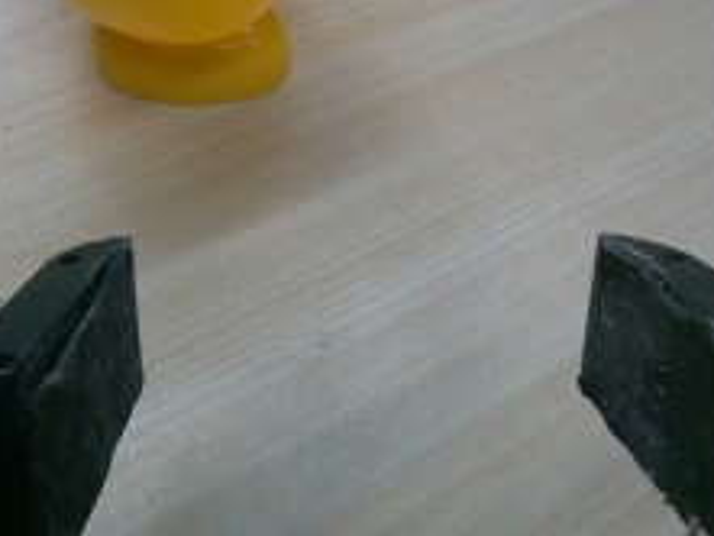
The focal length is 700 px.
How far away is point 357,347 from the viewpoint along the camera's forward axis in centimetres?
14.5

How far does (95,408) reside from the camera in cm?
8.1

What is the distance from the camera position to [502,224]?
6.61 inches

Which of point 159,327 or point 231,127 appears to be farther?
point 231,127

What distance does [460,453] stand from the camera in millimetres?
137

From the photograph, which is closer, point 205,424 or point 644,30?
point 205,424

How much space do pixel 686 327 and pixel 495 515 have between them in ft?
0.214

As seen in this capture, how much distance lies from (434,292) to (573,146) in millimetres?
61

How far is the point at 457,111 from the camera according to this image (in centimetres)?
18.6

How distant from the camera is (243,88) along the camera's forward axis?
175 mm

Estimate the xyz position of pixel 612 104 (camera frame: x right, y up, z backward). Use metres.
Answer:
(0.070, 0.045, -0.196)

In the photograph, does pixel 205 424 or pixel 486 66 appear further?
pixel 486 66

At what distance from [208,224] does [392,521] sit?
0.073 m

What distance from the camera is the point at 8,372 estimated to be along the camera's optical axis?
0.203 feet

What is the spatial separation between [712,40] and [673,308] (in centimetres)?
17.1

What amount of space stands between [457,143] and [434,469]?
8.4 cm

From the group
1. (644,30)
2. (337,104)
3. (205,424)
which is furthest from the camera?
(644,30)

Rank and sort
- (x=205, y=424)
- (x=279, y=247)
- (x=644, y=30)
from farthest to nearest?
(x=644, y=30)
(x=279, y=247)
(x=205, y=424)

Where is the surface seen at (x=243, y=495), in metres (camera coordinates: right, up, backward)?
(-0.020, -0.041, -0.127)

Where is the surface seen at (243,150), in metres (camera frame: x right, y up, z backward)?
(-0.028, 0.029, -0.169)

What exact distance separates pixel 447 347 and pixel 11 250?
95 mm

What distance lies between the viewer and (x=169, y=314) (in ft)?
0.470

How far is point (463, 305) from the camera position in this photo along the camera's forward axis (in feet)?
0.507
